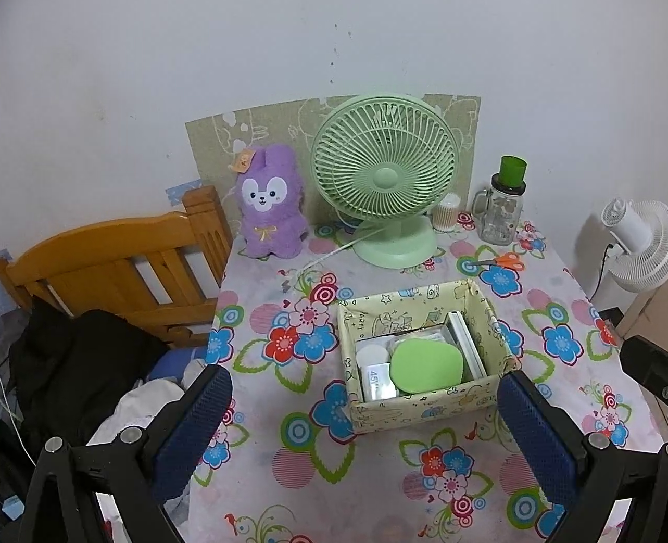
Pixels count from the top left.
The estimated depth of the patterned yellow fabric box @ (422, 407) from the camera is 0.334 metres.
The depth offset of the wooden chair @ (115, 267) relative to the surface at (409, 279) is 0.143 metres.
Between the green desk fan @ (386, 184) and the surface at (631, 322), the nearer to the camera turns out to be the green desk fan @ (386, 184).
The camera sees the surface at (620, 215) at a depth of 0.577 metres.
From where the picture was taken, the surface at (173, 88) is about 0.498 metres away.
